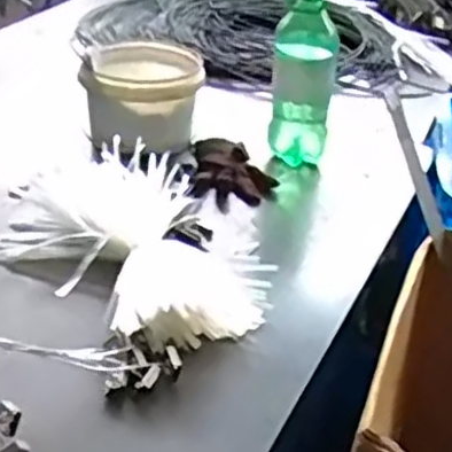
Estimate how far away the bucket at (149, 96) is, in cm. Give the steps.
Edge pixels: (78, 79), (205, 79)
Physical size ≈ 23.0 cm
Size in pixels = 205 - 78 = 127 px
Focal length ≈ 770 px
Distance = focal length · physical size / size in pixels = 770 · 23.0 / 127 = 139.4 cm
